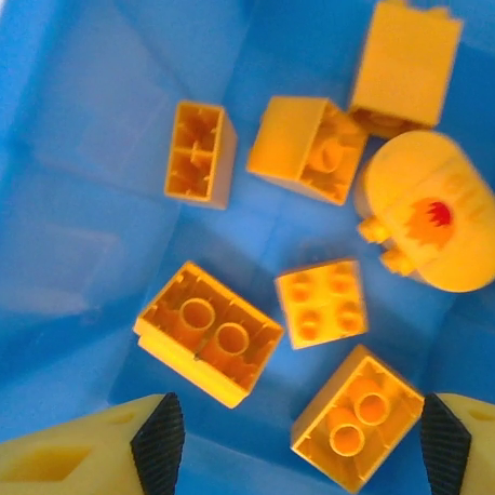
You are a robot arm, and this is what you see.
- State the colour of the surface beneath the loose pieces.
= Blue.
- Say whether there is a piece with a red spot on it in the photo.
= Yes, there is.
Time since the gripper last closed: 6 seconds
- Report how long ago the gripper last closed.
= The gripper last closed 6 seconds ago.
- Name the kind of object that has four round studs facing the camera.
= A toy building block.
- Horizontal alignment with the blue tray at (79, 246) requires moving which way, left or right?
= left
